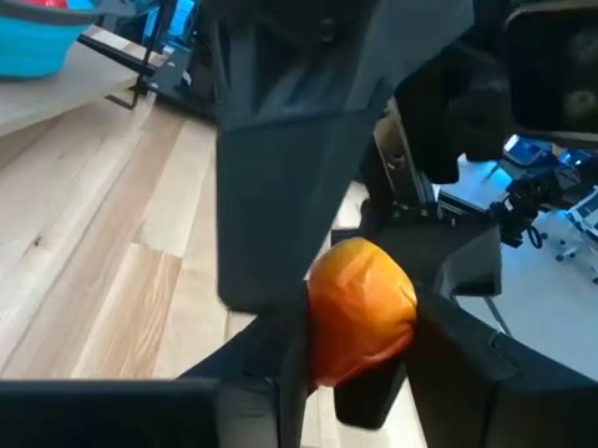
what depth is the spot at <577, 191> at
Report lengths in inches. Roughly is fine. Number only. 26
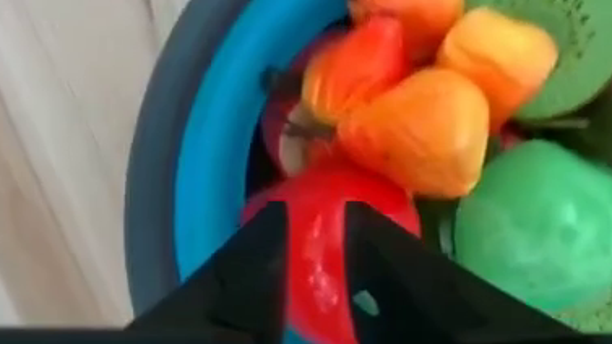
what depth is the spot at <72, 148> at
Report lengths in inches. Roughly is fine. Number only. 9
